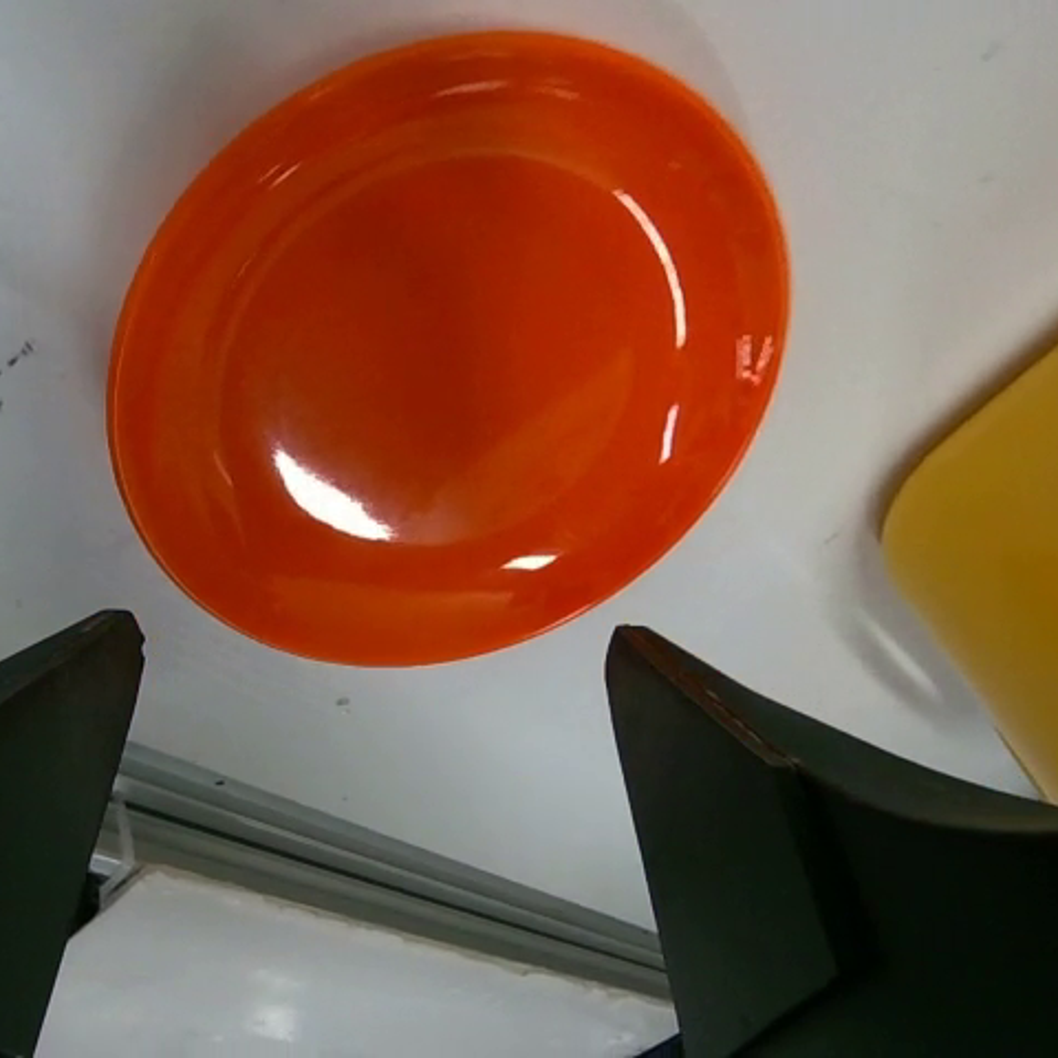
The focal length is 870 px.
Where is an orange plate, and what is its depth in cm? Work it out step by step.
Location: (450, 340)
Edges: (129, 506), (766, 188)
Apparent span = √((766 - 129)² + (506 - 188)²) = 712 px
Real span ≈ 14.5 cm
Depth = focal length × real span / apparent span = 870 × 14.5 / 712 = 17.7 cm
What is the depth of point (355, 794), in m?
0.296
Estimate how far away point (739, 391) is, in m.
0.207
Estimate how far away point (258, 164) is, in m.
0.150
